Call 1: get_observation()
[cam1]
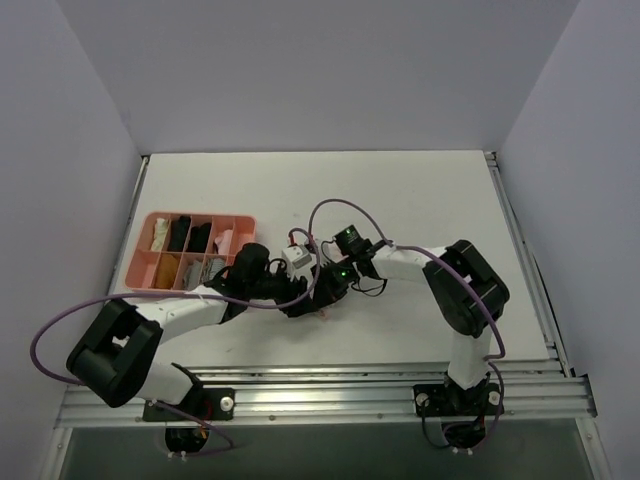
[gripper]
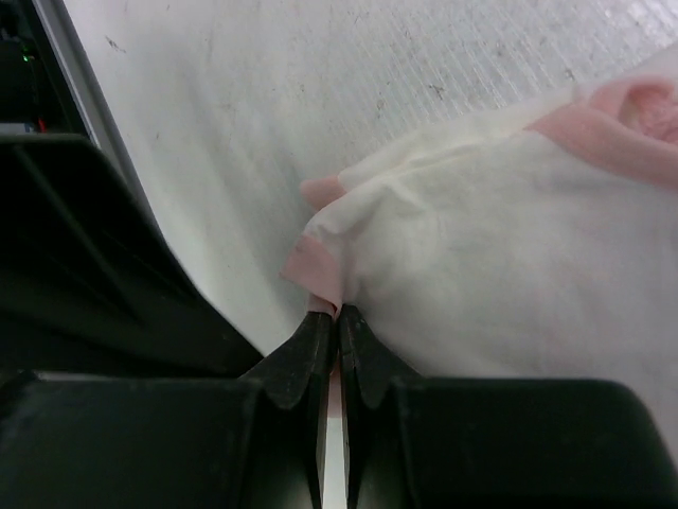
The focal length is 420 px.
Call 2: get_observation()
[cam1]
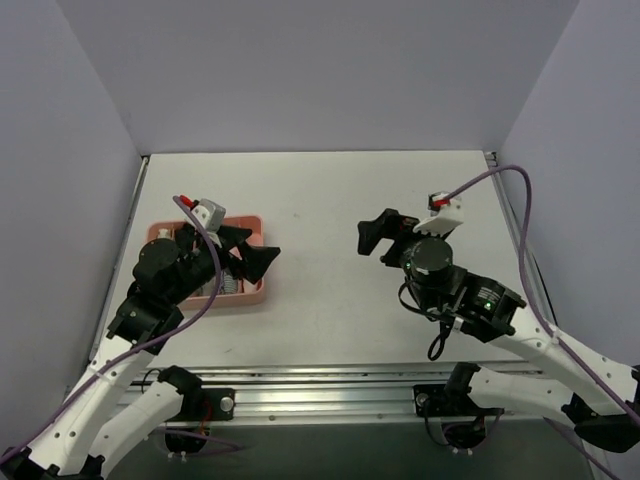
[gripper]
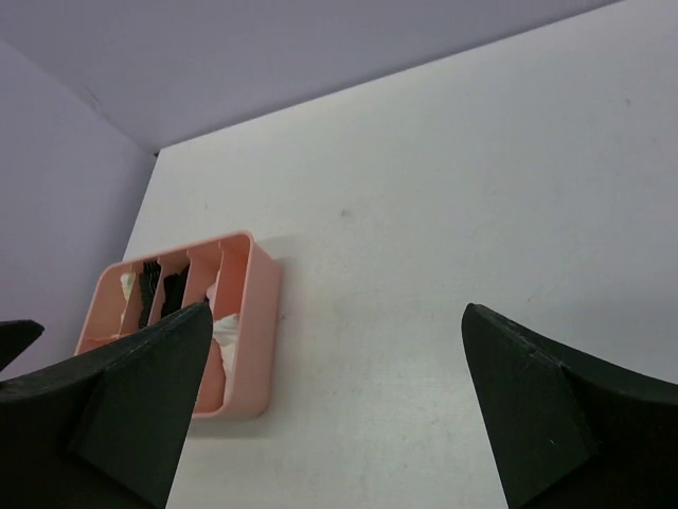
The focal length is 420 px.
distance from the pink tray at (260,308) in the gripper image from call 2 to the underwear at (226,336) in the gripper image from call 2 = 5.4 centimetres
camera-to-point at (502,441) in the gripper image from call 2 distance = 11.1 centimetres
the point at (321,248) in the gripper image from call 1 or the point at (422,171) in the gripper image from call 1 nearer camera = the point at (422,171) in the gripper image from call 1
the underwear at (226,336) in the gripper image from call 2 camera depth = 51.6 centimetres
